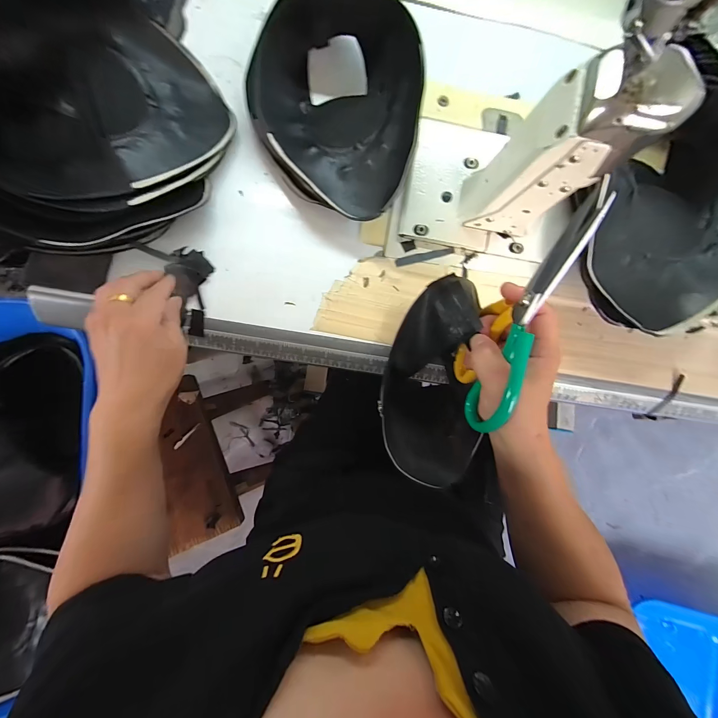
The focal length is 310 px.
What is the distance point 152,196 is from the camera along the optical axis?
0.308m

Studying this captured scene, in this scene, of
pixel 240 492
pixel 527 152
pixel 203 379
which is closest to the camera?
pixel 527 152

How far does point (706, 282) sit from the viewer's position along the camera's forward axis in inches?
11.33

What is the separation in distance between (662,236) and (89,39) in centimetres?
57.9

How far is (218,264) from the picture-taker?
34.3 cm

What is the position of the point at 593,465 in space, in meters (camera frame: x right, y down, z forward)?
(0.908, 0.413, 1.213)

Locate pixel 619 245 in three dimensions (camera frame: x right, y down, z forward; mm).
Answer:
(252, -110, 303)

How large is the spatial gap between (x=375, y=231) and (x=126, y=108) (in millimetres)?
269

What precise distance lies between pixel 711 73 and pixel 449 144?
23.4 centimetres

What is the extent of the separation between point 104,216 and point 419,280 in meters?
0.316

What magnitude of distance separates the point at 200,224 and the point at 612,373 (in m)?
0.499

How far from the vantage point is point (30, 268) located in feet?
1.051

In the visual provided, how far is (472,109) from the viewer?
14.40 inches

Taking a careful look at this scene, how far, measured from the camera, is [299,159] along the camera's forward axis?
0.333 meters

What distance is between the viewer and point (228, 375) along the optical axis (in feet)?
3.454

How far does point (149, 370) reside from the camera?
0.271m

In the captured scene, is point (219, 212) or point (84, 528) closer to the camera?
point (84, 528)

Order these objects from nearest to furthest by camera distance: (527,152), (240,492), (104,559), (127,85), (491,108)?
(527,152), (104,559), (127,85), (491,108), (240,492)

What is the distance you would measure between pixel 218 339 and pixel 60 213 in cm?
16.7

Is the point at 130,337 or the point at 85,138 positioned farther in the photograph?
the point at 85,138

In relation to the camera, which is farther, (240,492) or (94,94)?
(240,492)

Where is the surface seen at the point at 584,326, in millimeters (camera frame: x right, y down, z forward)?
(266, -38, 370)

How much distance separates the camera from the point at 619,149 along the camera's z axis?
22.5 centimetres
